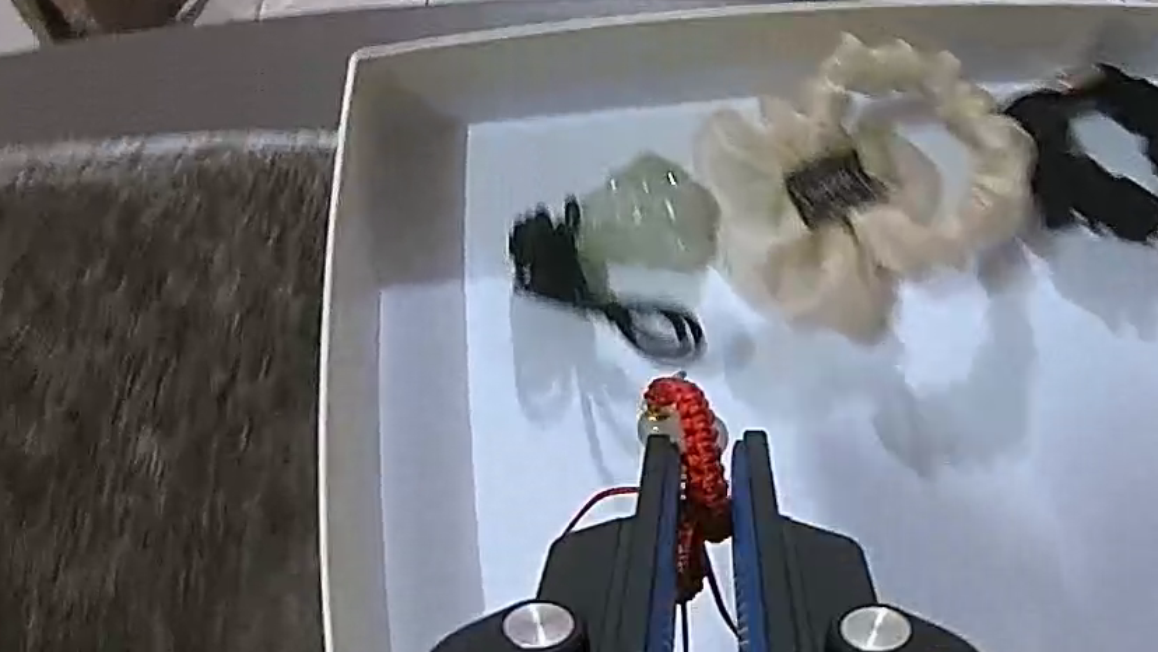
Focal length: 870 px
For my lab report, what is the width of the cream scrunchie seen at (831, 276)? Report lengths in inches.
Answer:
2.1 in
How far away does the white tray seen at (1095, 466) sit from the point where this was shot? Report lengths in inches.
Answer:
7.7 in
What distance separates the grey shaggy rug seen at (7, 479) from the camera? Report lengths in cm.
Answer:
17.3 cm
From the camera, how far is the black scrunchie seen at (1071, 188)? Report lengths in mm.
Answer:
221 mm
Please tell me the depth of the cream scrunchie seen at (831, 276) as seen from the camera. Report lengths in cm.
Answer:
20.2 cm
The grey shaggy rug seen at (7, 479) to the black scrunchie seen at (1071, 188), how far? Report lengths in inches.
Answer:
12.0 in
